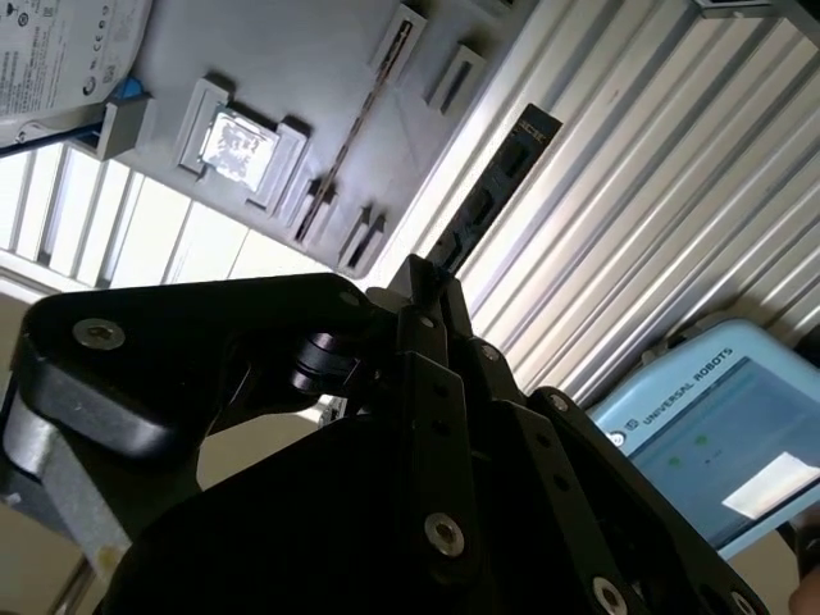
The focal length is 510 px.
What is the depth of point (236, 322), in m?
0.088
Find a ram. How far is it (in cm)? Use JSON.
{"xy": [493, 192], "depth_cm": 13.8}
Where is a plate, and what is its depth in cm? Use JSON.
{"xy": [258, 53], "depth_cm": 27.5}
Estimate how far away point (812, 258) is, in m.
0.347
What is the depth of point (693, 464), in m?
0.399
